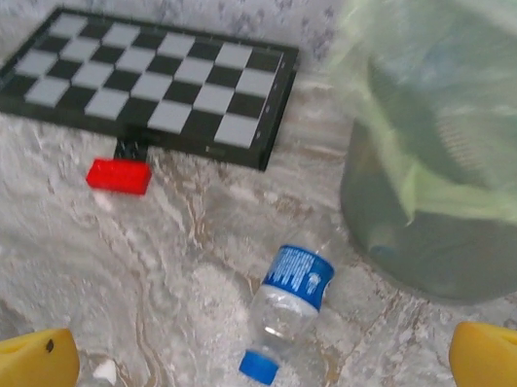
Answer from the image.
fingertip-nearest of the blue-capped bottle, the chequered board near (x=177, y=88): The blue-capped bottle.
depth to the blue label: 32.3 centimeters.
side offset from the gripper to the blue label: Right by 3.3 centimeters.
